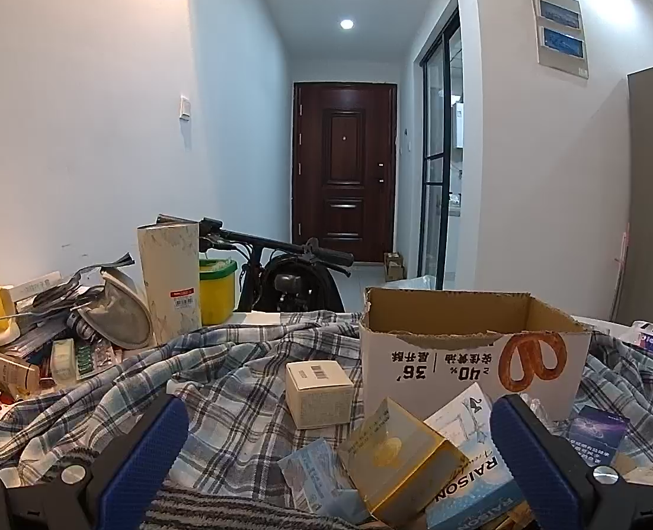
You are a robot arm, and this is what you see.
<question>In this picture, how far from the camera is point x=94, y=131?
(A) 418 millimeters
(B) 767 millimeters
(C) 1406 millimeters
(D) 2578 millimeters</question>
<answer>B</answer>
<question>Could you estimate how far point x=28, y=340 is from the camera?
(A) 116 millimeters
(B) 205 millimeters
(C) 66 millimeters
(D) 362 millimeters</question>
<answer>D</answer>
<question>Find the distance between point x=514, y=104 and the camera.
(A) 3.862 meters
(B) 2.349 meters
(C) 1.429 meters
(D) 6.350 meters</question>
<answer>C</answer>
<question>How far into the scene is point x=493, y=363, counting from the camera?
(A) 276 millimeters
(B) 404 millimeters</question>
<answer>A</answer>
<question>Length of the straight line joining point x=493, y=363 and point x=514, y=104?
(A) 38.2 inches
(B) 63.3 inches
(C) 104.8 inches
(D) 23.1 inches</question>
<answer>B</answer>
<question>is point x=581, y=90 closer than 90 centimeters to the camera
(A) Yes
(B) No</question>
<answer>B</answer>
